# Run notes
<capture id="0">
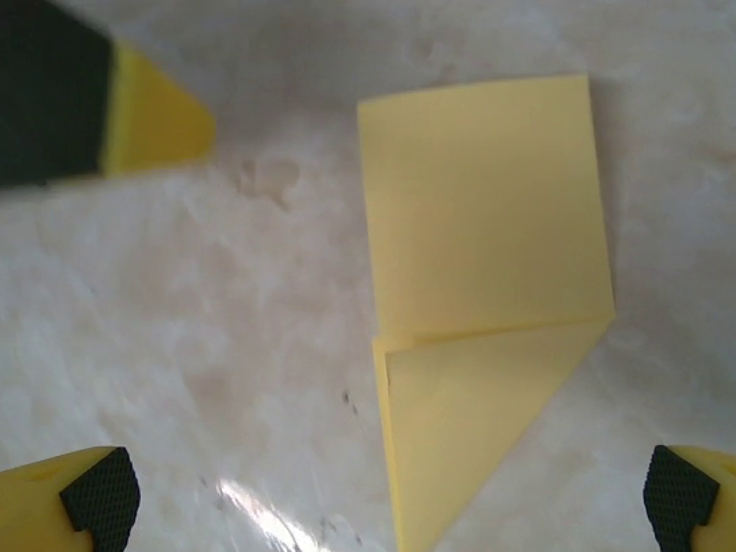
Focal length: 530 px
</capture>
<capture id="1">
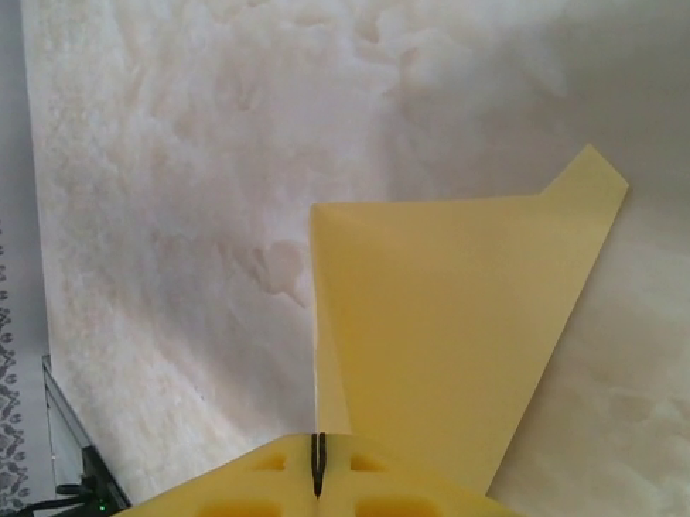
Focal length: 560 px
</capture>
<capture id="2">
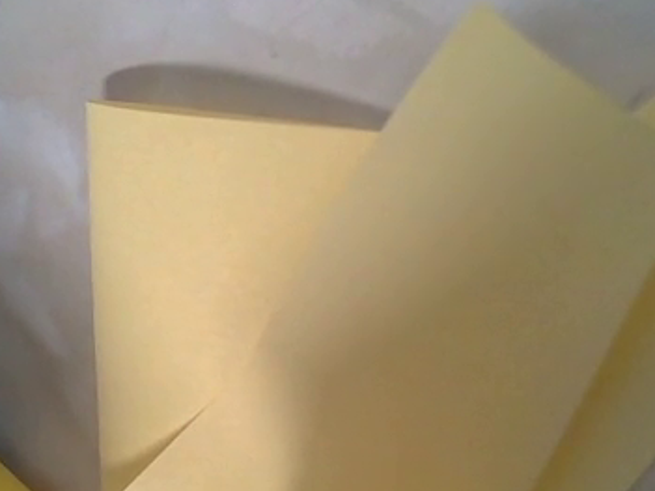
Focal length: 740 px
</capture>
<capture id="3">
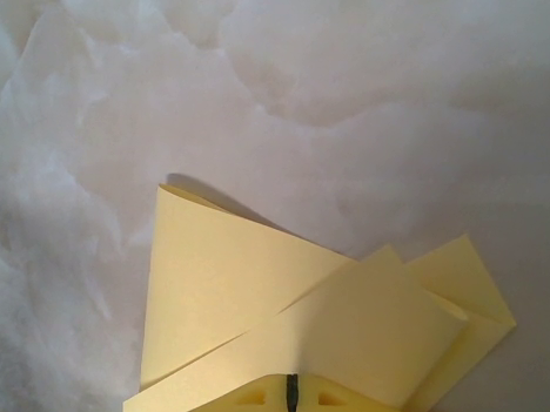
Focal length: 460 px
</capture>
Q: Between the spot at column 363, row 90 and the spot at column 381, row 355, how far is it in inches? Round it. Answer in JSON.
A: {"result_in": 2}
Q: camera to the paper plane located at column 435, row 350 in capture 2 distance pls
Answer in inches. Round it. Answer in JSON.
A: {"result_in": 3}
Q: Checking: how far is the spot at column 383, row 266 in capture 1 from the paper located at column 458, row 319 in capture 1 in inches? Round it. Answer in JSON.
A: {"result_in": 1}
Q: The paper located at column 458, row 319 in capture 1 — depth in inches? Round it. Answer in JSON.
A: {"result_in": 6}
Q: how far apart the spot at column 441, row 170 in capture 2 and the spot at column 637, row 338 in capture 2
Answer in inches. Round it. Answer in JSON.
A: {"result_in": 1}
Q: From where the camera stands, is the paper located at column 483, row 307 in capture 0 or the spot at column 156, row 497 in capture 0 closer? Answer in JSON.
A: {"result": "paper located at column 483, row 307 in capture 0"}
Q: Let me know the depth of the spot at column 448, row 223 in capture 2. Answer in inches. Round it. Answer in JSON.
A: {"result_in": 3}
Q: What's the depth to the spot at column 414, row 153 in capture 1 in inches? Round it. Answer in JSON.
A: {"result_in": 7}
